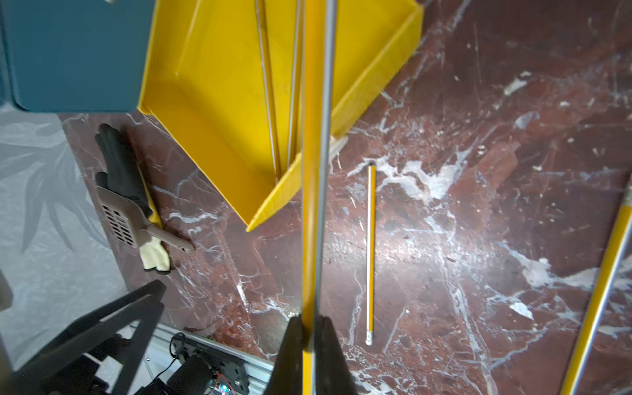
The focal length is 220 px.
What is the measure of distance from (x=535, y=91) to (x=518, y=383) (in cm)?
22.7

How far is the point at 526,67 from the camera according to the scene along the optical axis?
0.14m

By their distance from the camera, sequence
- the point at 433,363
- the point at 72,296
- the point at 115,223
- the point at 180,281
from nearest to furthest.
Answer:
the point at 433,363 → the point at 115,223 → the point at 180,281 → the point at 72,296

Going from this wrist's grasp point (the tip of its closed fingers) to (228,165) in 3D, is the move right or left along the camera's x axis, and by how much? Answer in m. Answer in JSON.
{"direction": "left", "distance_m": 0.086}

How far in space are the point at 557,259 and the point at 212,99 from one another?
336 mm

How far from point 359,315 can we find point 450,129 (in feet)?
0.65

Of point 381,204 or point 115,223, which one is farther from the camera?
point 115,223

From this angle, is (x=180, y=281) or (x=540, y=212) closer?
(x=540, y=212)

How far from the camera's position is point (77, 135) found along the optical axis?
1.422ft

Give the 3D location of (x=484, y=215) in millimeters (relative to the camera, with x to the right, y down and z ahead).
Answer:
(137, 12, 173)

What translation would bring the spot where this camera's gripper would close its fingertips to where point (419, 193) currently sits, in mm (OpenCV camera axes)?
(94, -55, 94)

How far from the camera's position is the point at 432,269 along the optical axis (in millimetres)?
202

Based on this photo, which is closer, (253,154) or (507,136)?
(507,136)

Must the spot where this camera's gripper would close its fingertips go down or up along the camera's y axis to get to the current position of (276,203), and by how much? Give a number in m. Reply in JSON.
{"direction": "up", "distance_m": 0.046}

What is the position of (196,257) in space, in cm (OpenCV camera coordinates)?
(-18.6, 9.0, 36.7)

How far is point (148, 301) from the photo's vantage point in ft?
0.55

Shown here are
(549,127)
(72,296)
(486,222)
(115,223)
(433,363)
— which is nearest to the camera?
(549,127)

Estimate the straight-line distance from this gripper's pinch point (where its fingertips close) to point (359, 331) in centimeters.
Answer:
19.8

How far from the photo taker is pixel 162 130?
0.32 meters

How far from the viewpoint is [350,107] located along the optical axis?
14.8cm

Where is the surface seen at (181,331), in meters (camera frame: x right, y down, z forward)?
(-0.269, 0.262, 0.469)

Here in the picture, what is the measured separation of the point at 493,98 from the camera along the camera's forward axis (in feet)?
0.50

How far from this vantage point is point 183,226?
358 millimetres

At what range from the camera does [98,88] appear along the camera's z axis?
16.8cm

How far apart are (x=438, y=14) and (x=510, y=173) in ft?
0.38

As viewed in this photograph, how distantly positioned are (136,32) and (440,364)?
1.247 feet

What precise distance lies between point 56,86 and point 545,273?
36.9 cm
